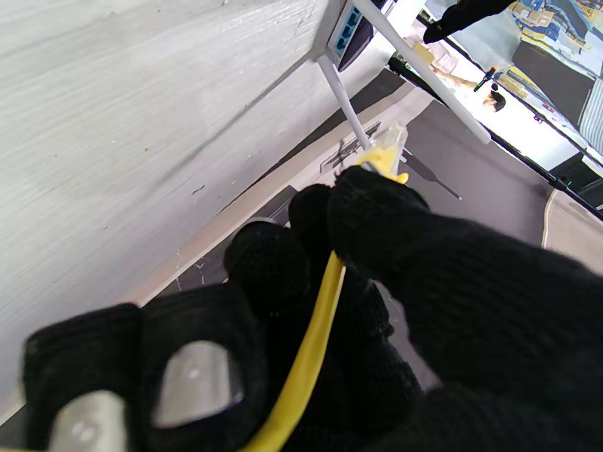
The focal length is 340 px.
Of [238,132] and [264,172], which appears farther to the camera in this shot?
[264,172]

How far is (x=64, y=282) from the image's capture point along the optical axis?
0.290 meters

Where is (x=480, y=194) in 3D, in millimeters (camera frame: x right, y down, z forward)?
(432, -75, 805)

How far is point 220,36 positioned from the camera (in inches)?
9.12

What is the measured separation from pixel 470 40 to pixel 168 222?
5.272 ft

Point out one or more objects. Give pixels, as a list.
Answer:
- Ethernet cable (303, 358)

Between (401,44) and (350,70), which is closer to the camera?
(401,44)

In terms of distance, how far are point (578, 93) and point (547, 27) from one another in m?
0.464

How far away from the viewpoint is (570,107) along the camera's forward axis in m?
1.464

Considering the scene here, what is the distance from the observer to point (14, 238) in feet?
0.676

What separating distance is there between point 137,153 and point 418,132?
0.766m

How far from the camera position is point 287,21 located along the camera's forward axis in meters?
0.293

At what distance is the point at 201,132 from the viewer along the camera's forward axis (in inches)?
11.99

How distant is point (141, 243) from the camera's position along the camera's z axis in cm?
36.4

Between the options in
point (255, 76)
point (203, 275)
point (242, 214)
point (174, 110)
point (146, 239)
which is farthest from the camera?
point (242, 214)

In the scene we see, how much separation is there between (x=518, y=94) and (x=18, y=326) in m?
1.674

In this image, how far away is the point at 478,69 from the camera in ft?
4.659

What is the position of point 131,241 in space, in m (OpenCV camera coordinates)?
(-0.165, 0.015, 0.341)
